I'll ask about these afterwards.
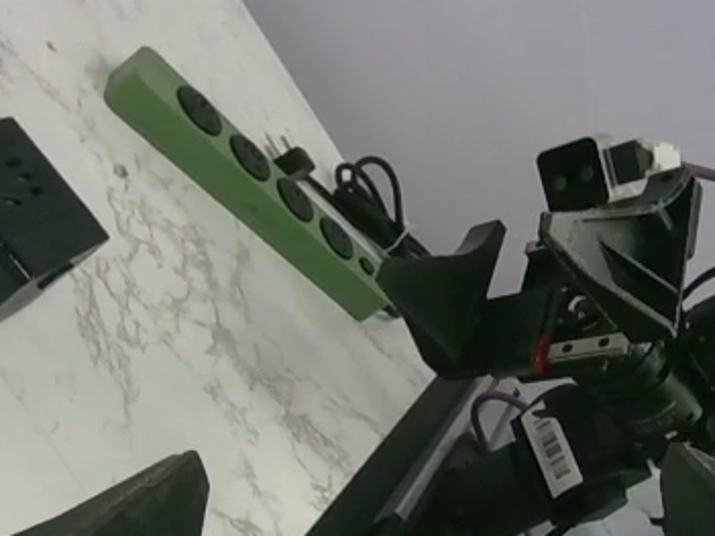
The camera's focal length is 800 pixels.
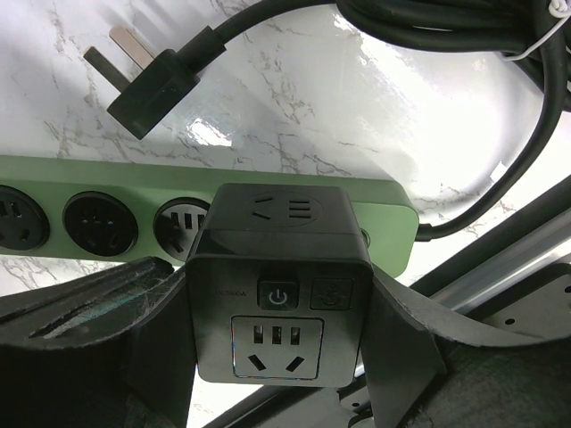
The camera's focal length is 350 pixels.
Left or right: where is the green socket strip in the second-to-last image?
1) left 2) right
1) left
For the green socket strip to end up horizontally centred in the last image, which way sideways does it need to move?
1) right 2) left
2) left
